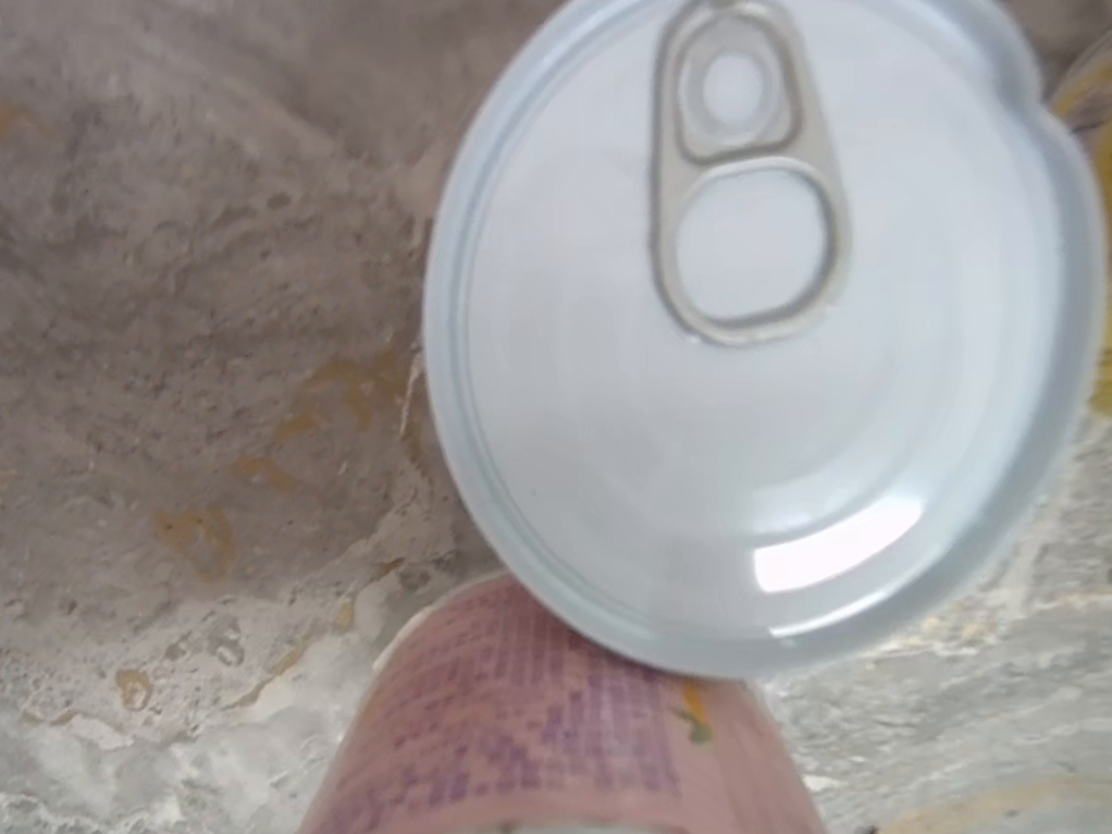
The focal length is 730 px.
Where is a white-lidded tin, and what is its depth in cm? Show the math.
Position in the image: (770, 261)
Edge pixels: (447, 459), (1068, 137)
Apparent size = √((1068 - 447)² + (459 - 137)²) = 700 px
True size ≈ 7.3 cm
Distance from the camera = focal length × true size / apparent size = 730 × 7.3 / 700 = 7.6 cm
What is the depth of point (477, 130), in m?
0.074
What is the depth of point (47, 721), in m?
0.151
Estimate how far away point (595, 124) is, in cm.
7.5
